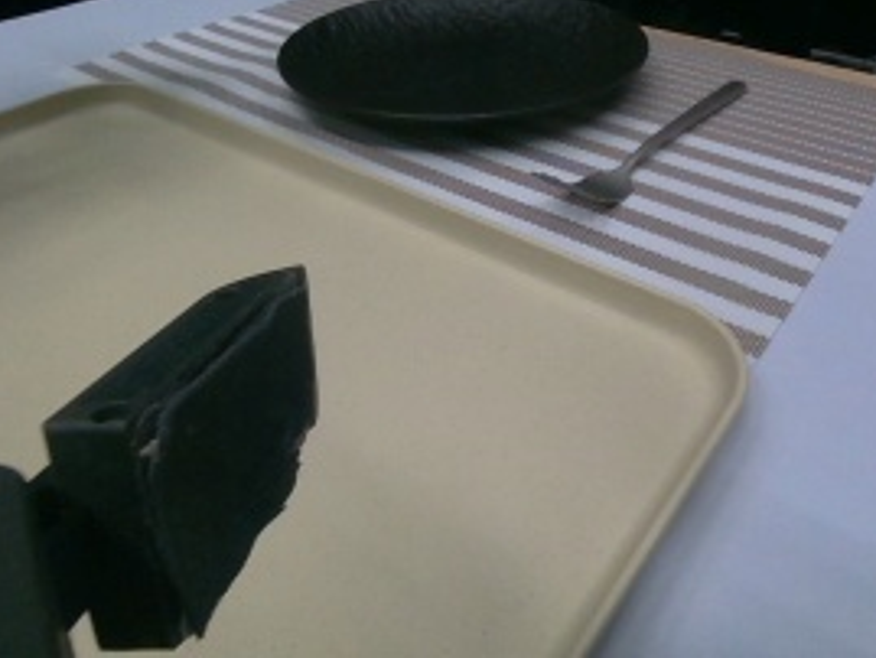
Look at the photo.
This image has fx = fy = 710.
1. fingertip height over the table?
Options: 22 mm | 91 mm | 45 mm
91 mm
